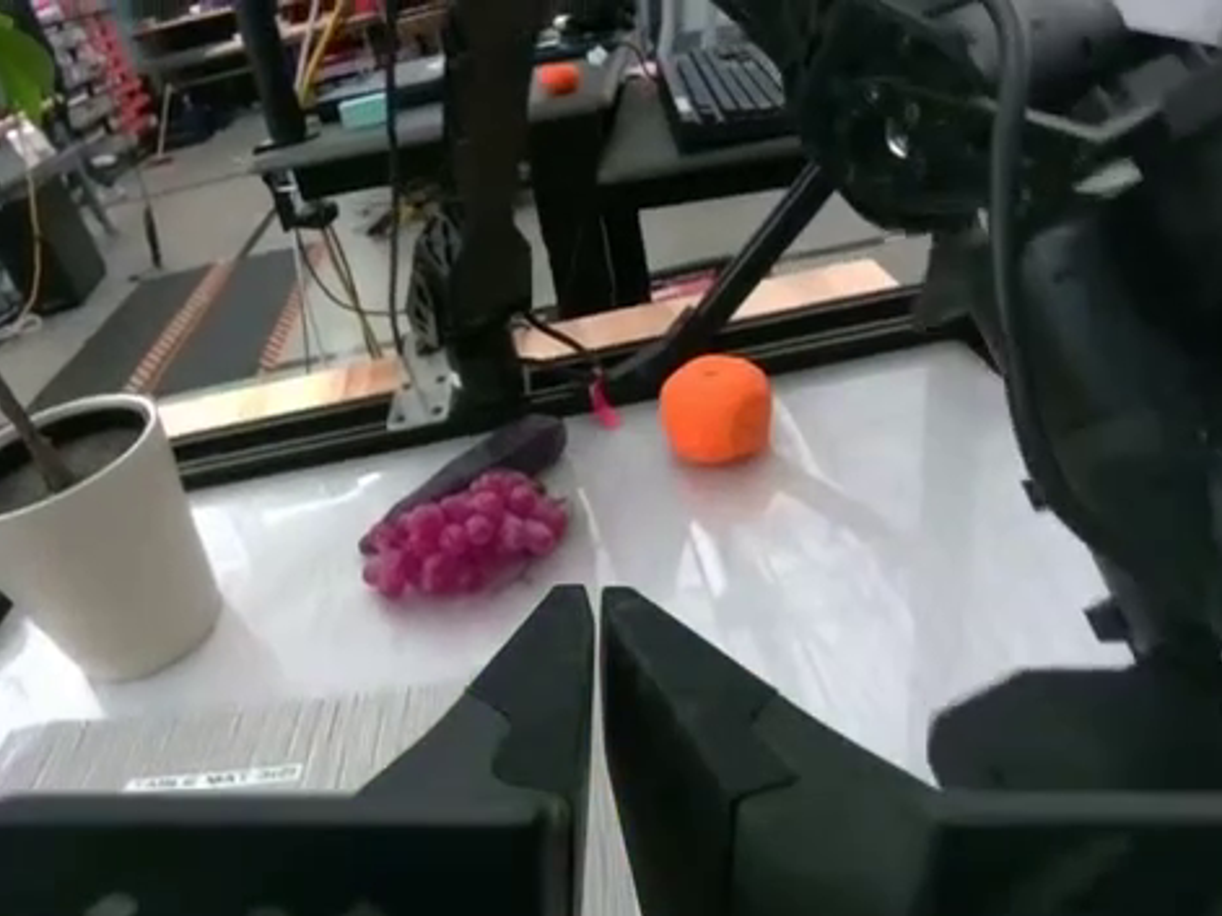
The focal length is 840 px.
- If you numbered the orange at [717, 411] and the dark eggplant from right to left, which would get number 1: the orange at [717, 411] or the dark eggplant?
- The orange
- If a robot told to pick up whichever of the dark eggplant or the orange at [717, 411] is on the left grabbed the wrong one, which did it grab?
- The orange
